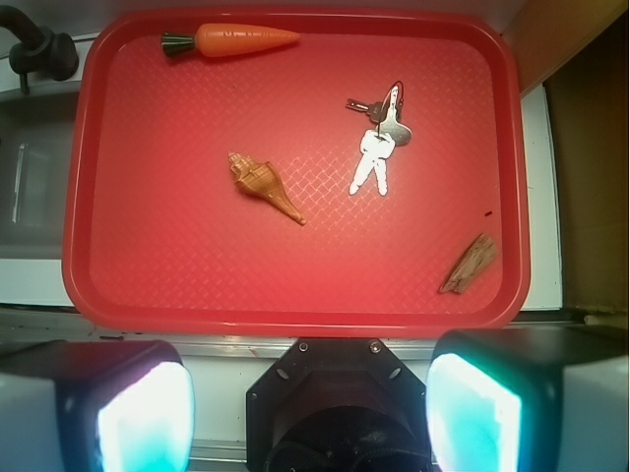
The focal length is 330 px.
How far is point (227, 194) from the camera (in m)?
0.301
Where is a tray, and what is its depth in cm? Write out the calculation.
Pixel: (295, 320)
Opposite edges: (71, 165), (524, 181)
Apparent size = √((524 - 71)² + (181 - 165)²) = 453 px
Physical size ≈ 41.8 cm
Depth = focal length · physical size / apparent size = 330 · 41.8 / 453 = 30.5 cm
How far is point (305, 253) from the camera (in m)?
0.295
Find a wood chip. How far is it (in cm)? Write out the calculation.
Pixel: (470, 265)
Opposite edges: (449, 291), (492, 240)
Apparent size = √((492 - 449)² + (291 - 240)²) = 67 px
Physical size ≈ 6.2 cm
Depth = focal length · physical size / apparent size = 330 · 6.2 / 67 = 30.5 cm
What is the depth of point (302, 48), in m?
0.310
